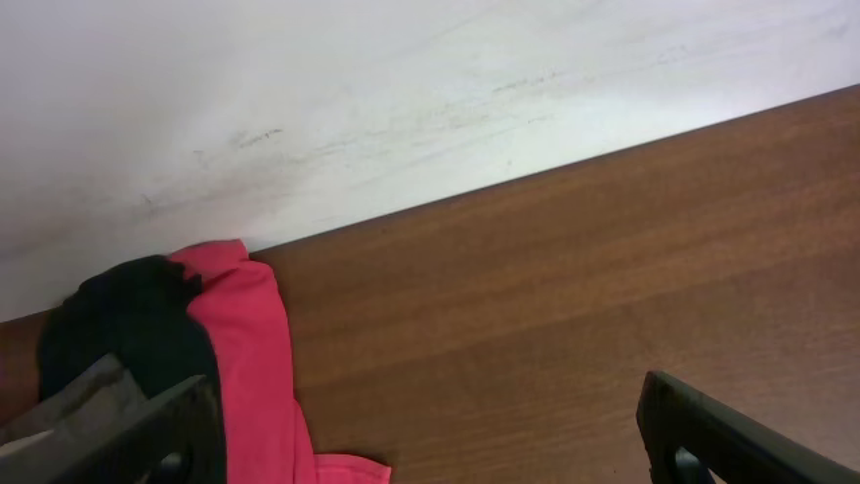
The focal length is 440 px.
Input: What distance lies between the fabric @ (237, 308) and the tips of the gripper, in centimeters?
Output: ~38.2 cm
